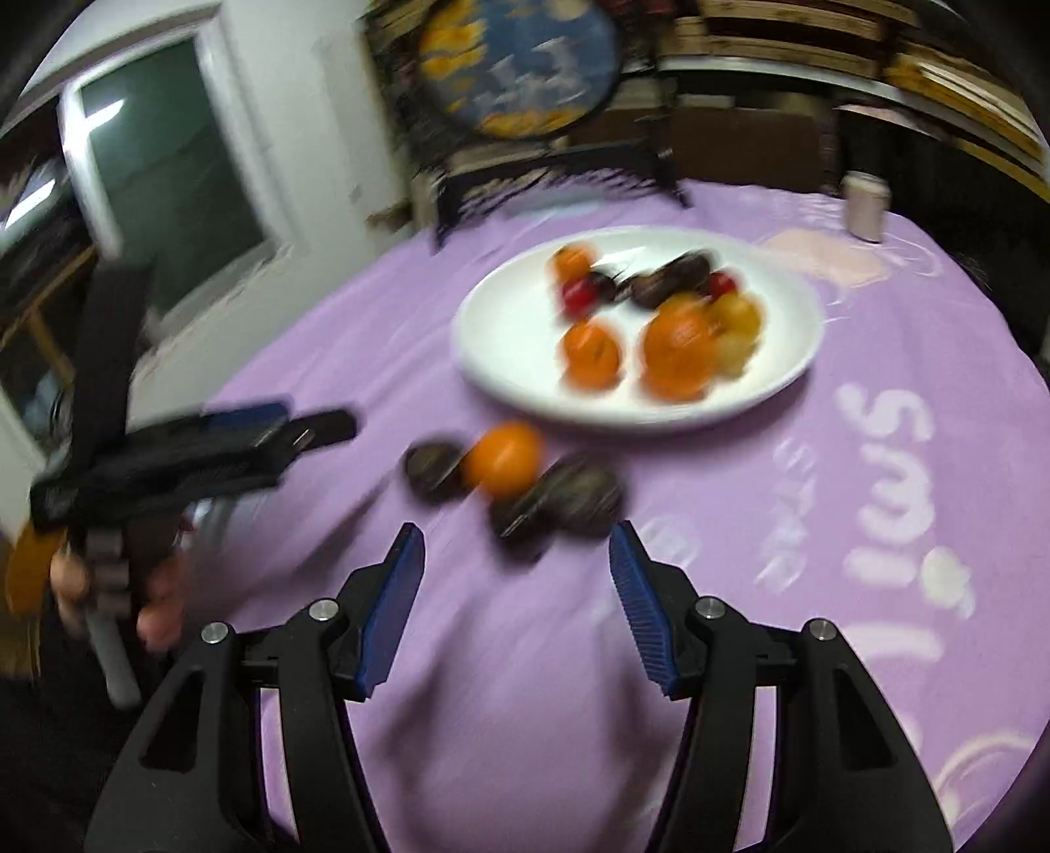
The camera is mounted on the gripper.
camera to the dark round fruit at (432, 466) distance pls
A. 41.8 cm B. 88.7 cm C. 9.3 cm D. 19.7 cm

D

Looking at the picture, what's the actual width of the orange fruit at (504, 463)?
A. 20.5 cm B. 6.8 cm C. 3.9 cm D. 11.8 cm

C

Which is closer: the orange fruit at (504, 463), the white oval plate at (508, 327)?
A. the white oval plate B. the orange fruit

B

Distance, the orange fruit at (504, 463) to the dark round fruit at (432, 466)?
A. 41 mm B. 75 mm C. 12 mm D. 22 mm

A

